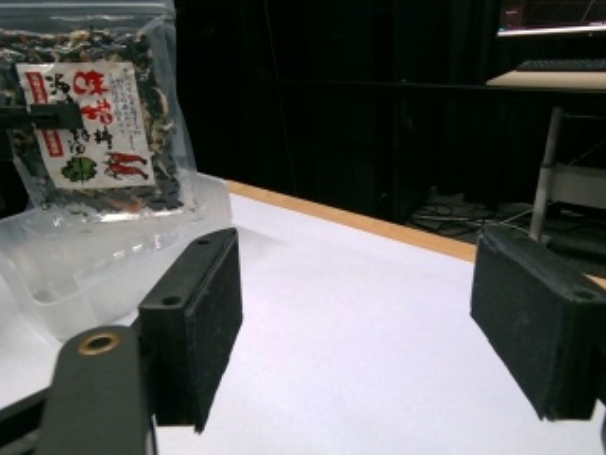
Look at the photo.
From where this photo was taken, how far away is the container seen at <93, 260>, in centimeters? 51.8 centimeters.
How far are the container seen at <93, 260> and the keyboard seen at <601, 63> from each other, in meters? 1.506 meters.
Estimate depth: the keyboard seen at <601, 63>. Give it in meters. 1.242 meters.
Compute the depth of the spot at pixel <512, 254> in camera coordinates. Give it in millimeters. 83 millimeters.
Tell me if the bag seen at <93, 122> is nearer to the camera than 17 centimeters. Nope.
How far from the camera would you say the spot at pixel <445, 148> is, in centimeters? 225.5 centimeters.
